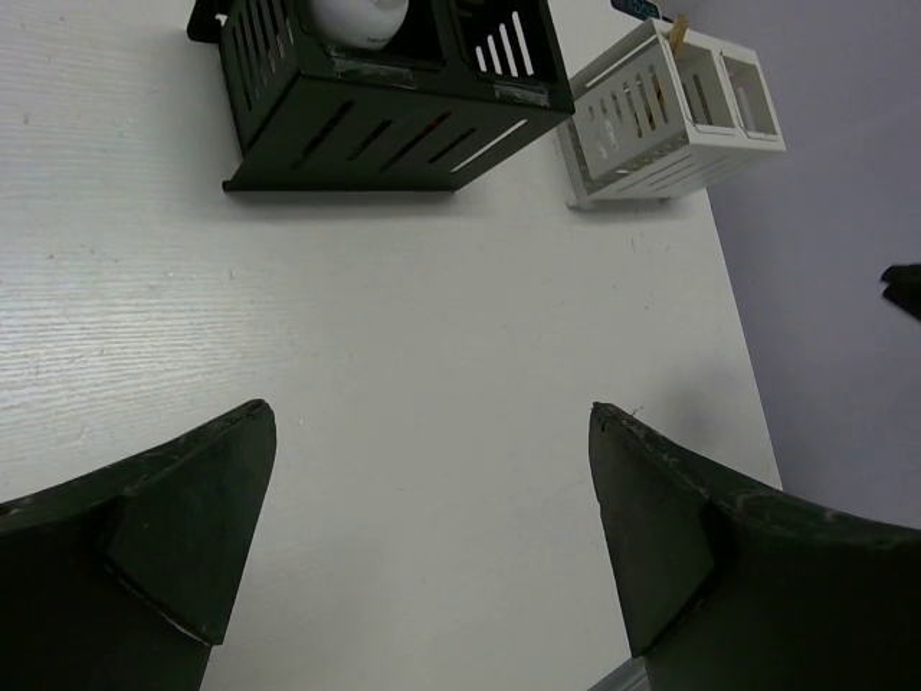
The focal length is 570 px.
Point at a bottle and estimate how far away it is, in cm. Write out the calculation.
Position in the image: (366, 25)
Endpoints: (315, 25), (400, 25)
Apparent size = 400 - 315 = 85 px
Physical size: about 3.9 cm
Distance = focal length * physical size / apparent size = 570 * 3.9 / 85 = 26.2 cm
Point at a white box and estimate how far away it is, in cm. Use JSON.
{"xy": [664, 125], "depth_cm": 45.9}
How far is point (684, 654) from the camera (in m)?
0.088
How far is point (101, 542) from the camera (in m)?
0.076
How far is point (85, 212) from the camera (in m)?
0.301
